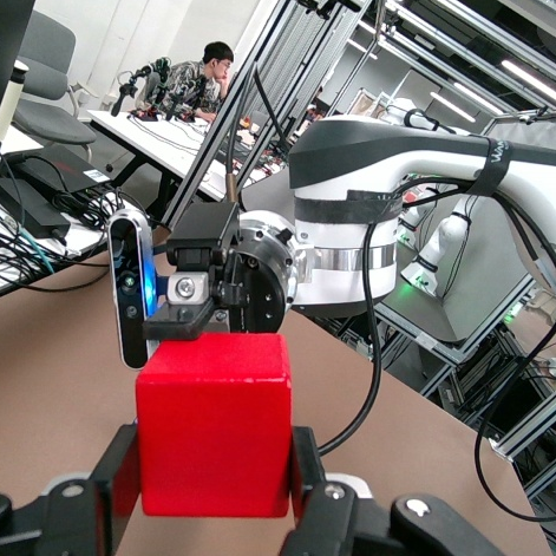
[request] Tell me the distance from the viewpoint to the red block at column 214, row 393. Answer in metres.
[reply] ~0.143 m
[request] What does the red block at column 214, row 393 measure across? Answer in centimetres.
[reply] ~4.8 cm
